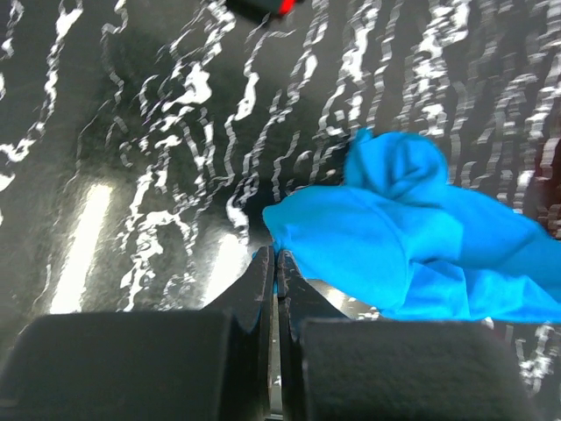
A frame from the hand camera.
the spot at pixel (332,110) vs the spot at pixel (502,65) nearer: the spot at pixel (332,110)
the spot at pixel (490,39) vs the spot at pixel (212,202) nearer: the spot at pixel (212,202)
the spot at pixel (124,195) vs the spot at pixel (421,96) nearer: the spot at pixel (124,195)
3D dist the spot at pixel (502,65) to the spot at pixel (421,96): 15.4 cm
